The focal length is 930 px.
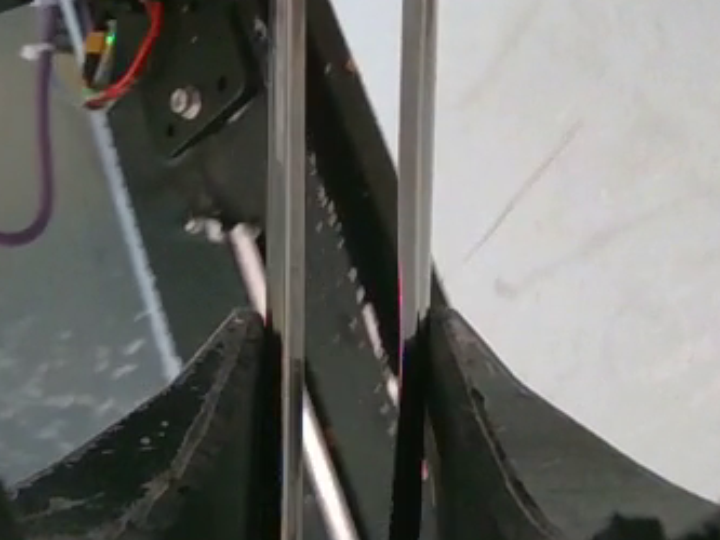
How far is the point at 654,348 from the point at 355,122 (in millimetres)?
143

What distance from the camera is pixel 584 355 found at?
11.77 inches

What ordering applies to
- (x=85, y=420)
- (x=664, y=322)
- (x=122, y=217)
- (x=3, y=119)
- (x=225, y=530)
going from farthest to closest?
(x=3, y=119) > (x=85, y=420) > (x=122, y=217) > (x=664, y=322) > (x=225, y=530)

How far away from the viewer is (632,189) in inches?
11.14

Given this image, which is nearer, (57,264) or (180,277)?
(180,277)

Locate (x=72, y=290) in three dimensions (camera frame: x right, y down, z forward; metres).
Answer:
(-0.153, 0.010, 0.493)

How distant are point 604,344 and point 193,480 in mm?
231

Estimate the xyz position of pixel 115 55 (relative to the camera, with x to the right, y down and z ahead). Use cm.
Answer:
(-11.6, -10.3, 43.6)

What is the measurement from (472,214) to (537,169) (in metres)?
0.030

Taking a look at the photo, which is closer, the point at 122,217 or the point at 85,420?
the point at 122,217

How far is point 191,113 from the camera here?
1.308ft

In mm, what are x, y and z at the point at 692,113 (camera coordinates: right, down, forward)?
(96, -46, 268)

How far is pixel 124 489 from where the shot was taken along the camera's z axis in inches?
3.11

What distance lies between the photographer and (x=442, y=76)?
32.6 centimetres

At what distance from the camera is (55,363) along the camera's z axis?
20.02 inches

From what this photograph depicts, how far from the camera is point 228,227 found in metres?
0.403

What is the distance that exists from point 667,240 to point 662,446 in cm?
6.2

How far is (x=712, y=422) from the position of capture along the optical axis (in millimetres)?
273

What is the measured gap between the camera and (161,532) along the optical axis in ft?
0.214

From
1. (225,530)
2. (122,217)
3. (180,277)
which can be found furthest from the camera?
(122,217)

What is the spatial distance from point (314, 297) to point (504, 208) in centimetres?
9.6

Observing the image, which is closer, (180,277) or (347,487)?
(347,487)

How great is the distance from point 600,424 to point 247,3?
220 mm
